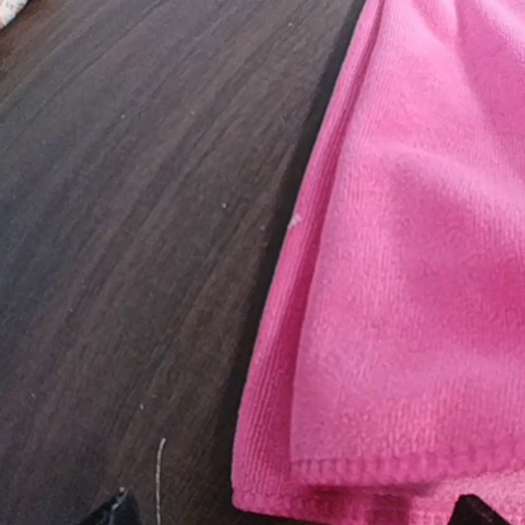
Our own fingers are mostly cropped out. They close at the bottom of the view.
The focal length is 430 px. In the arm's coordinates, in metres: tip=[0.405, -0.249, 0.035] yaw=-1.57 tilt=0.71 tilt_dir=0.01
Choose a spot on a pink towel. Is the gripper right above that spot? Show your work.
Pink towel: at (509, 115)
Spot straight below the gripper: (295, 514)
Error right in the image ≈ 0.074 m
Error up in the image ≈ 0.123 m
Image right, in the arm's axes = (cos(yaw), sin(yaw)) = (cos(-1.57), sin(-1.57)) = (0.001, -1.000)
Image up, in the arm's axes = (-sin(yaw), cos(yaw)) = (1.000, 0.001)
Move = error right × image right + error up × image up = 0.074 × (0.001, -1.000) + 0.123 × (1.000, 0.001) = (0.123, -0.074) m
Target = tip + move = (0.405, -0.249) + (0.123, -0.074) = (0.528, -0.323) m
Distance to move = √(0.123² + (-0.074)²) = 0.144 m
Lined up (within 0.02 m)? 0.144 ≥ 0.02, so no
